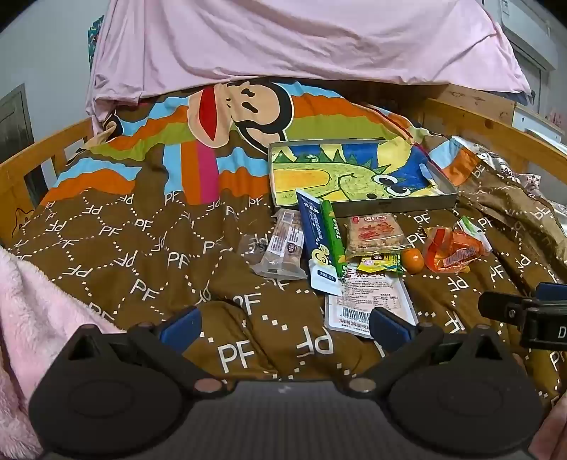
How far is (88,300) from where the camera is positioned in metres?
0.207

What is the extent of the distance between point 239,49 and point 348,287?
77.0 cm

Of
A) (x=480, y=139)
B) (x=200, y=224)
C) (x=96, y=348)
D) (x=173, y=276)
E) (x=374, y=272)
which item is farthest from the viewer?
(x=480, y=139)

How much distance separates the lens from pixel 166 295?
263 millimetres

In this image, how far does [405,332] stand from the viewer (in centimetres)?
9.4

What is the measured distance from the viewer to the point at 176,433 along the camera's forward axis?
0.040 metres

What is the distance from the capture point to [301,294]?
257 mm

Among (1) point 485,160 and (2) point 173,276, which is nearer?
(2) point 173,276

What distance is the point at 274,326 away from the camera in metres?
0.201

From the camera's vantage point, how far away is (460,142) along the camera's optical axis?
0.491 m

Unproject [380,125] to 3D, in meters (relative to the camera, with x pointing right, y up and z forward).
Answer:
(0.262, 0.331, 0.638)

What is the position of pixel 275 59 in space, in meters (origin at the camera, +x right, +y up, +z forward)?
(-0.030, 0.550, 0.636)

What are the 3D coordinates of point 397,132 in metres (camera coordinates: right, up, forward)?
(0.305, 0.310, 0.623)

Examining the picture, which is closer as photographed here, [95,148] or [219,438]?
[219,438]

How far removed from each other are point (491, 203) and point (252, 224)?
1.395 ft

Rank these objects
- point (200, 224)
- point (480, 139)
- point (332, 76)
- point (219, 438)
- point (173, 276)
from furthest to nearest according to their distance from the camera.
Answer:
point (332, 76) → point (480, 139) → point (200, 224) → point (173, 276) → point (219, 438)

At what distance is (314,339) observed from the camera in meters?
0.194

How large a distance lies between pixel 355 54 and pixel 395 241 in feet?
2.061

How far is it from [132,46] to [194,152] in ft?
1.918

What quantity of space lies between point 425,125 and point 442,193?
0.448 meters

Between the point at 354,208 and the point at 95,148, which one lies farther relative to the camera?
the point at 95,148

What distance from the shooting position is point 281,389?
0.058 m

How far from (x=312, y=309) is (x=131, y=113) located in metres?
0.819
